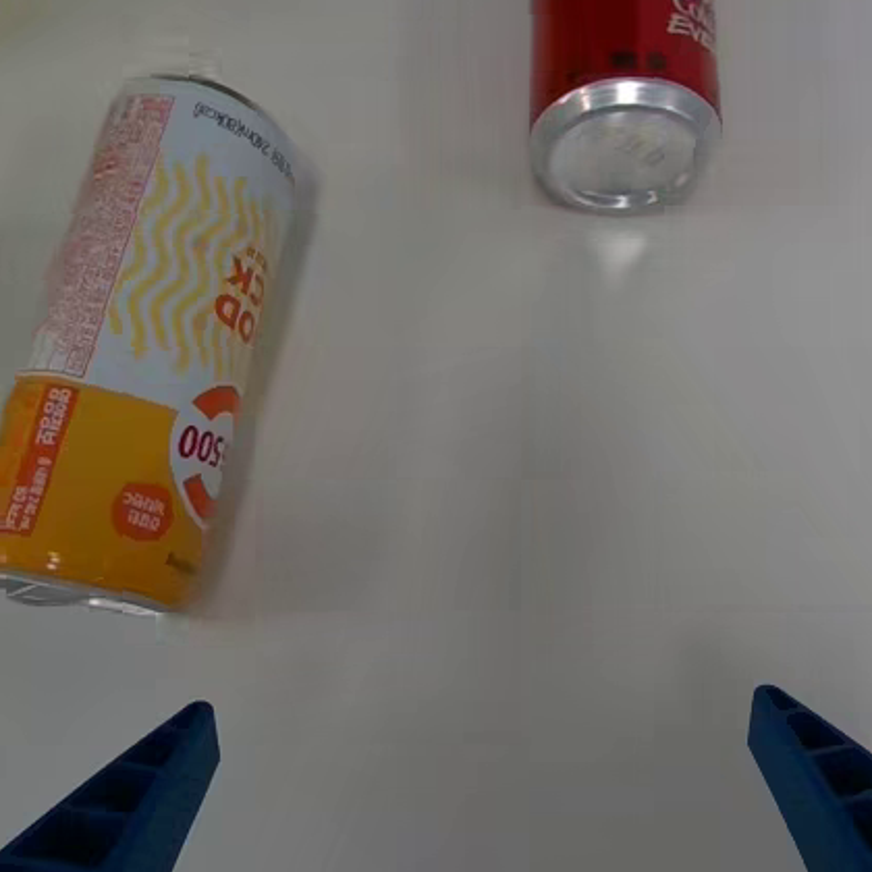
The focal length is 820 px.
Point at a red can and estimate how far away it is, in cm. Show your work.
Position in the image: (623, 13)
Edges: (532, 15), (715, 15)
Apparent size = 715 − 532 = 183 px
Real size ≈ 5.1 cm
Depth = focal length × real size / apparent size = 820 × 5.1 / 183 = 22.9 cm
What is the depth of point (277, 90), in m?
0.265
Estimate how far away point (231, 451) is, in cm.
23.0
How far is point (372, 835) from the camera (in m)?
0.201
